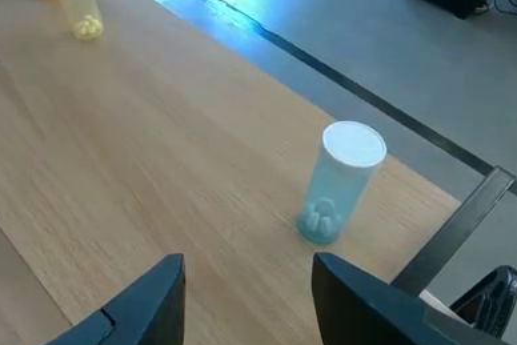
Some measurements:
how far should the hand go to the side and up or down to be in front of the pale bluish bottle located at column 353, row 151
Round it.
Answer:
To face the pale bluish bottle located at column 353, row 151 head-on, the hand should translate 0.04 metres right and 0.01 metres up.
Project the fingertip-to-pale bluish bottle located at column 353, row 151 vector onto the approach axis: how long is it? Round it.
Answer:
Projected onto the approach axis, the distance from the fingertips to the pale bluish bottle located at column 353, row 151 comes to 0.07 metres.
